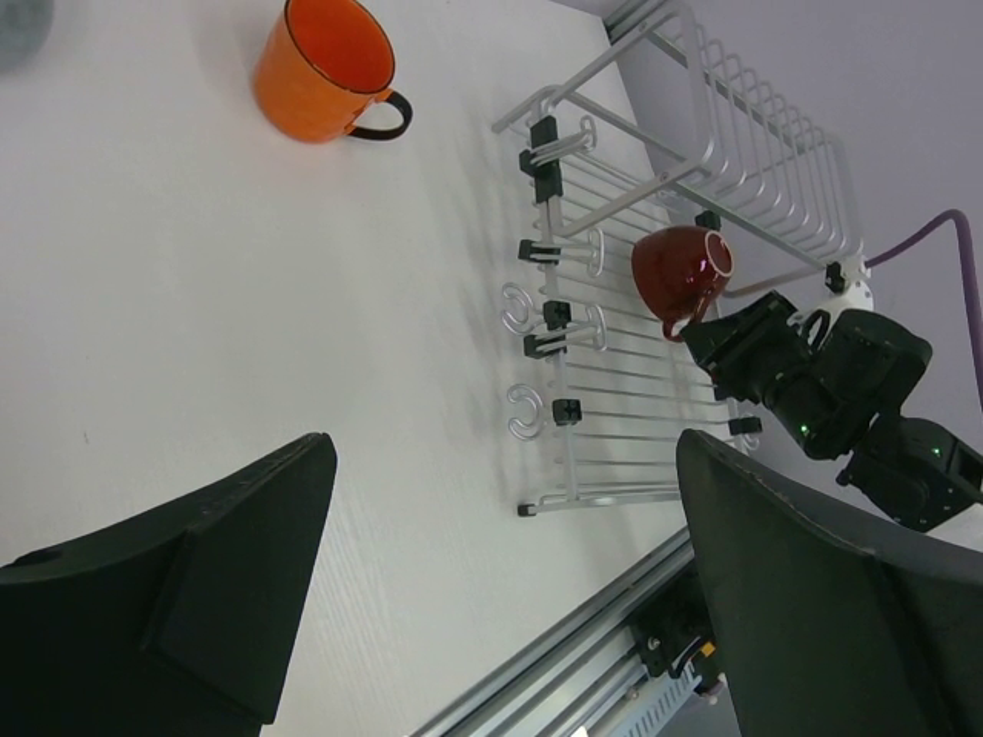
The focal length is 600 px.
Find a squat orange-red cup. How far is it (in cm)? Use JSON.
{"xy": [301, 88], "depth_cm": 44.4}
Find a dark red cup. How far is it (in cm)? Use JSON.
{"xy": [684, 261], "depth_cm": 61.5}
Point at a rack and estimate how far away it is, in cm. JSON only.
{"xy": [616, 399], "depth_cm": 68.8}
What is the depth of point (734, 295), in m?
0.74
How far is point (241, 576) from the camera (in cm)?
9.9
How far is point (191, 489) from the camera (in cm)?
39.1
